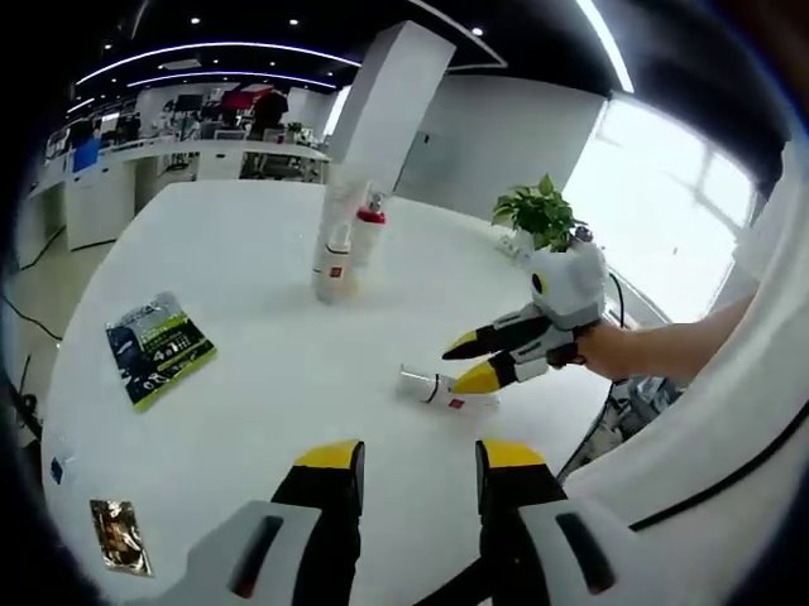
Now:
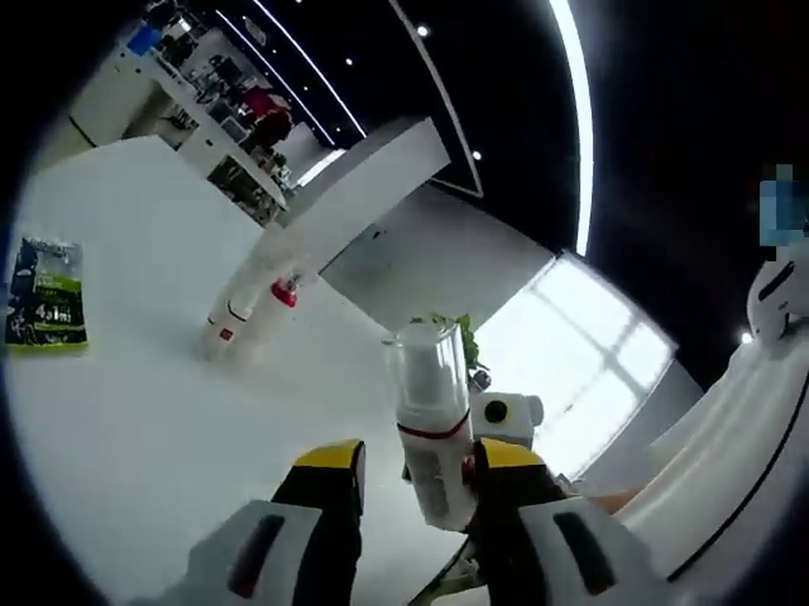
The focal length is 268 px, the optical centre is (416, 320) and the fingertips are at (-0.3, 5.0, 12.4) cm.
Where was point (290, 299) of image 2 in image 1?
[379, 218]
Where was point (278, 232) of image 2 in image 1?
[337, 169]
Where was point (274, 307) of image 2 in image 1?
[368, 231]
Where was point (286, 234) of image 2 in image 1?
[345, 168]
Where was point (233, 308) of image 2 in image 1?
[332, 247]
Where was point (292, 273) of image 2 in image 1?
[370, 196]
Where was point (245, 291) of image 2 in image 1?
[336, 228]
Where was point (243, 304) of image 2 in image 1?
[340, 240]
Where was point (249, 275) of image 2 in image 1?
[333, 215]
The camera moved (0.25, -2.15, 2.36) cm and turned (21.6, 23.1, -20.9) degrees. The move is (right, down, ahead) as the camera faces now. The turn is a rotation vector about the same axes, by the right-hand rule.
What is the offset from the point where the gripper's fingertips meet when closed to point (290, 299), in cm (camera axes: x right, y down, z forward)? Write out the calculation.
Match in image 1: (379, 218)
Lens distortion: too large to triangulate
Depth by eye ≈ 31.7 cm
Right of the camera ≈ -16.3 cm
Down from the camera ≈ -2.6 cm
Offset = (right, down, depth) - fingertips = (-16.3, -2.6, 31.7) - (-0.3, 5.0, 12.4) = (-16.0, -7.6, 19.3) cm
Would closing now pinch that exact spot? no
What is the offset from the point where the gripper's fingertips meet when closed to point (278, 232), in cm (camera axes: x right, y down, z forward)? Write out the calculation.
Match in image 1: (337, 169)
Lens distortion: too large to triangulate
Depth by eye ≈ 27.0 cm
Right of the camera ≈ -16.1 cm
Down from the camera ≈ -10.2 cm
Offset = (right, down, depth) - fingertips = (-16.1, -10.2, 27.0) - (-0.3, 5.0, 12.4) = (-15.8, -15.2, 14.6) cm
Would closing now pinch that exact spot? no
